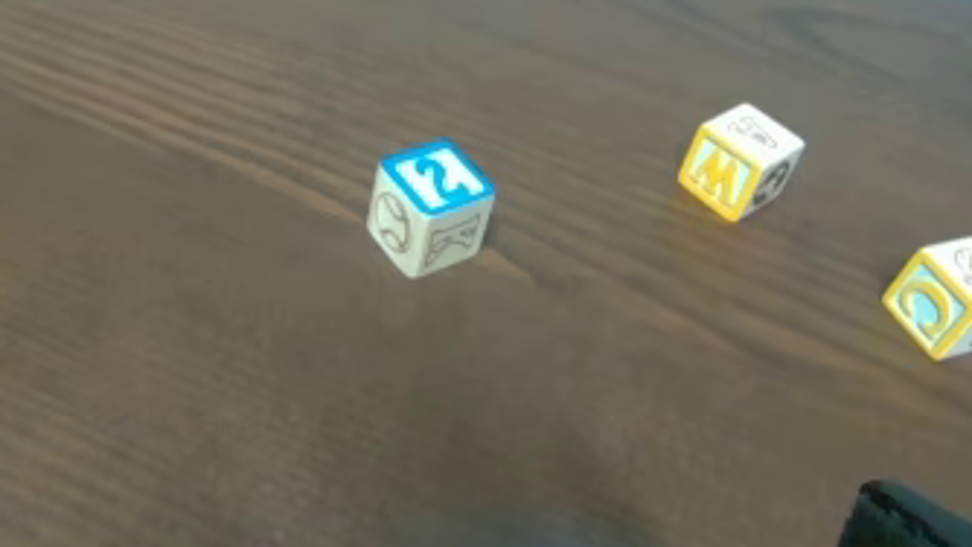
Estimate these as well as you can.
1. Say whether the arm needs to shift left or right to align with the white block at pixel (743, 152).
Confirmed: right.
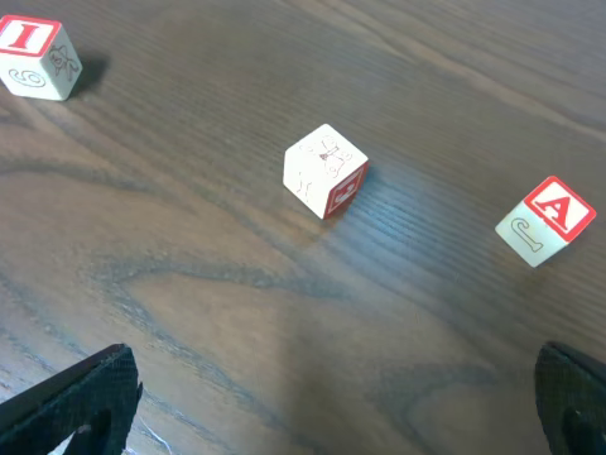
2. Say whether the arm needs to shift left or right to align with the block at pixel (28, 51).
Confirmed: left.
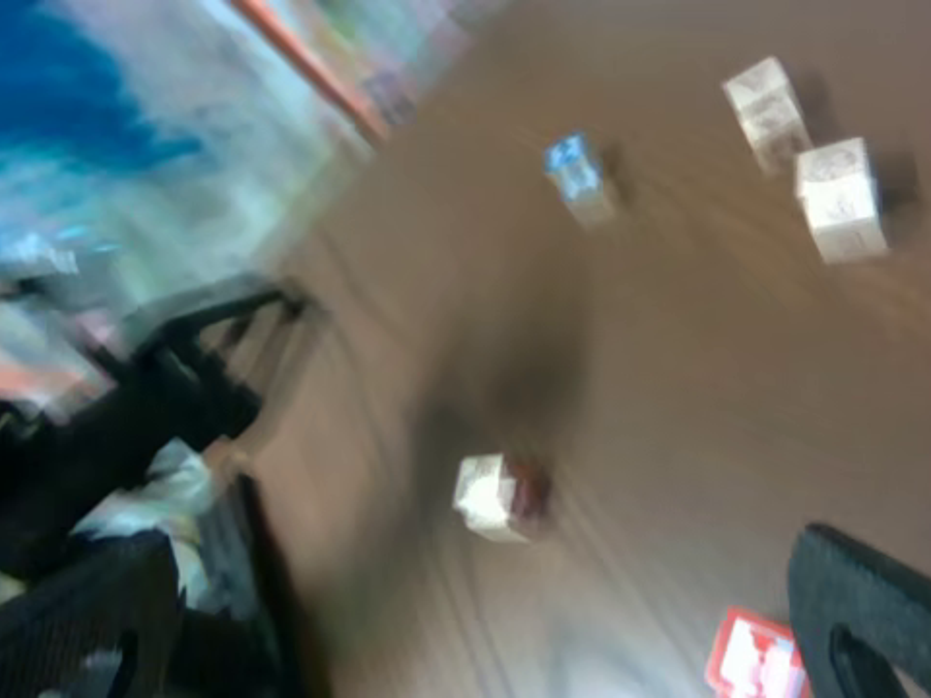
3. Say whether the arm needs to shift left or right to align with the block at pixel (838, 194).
Confirmed: right.
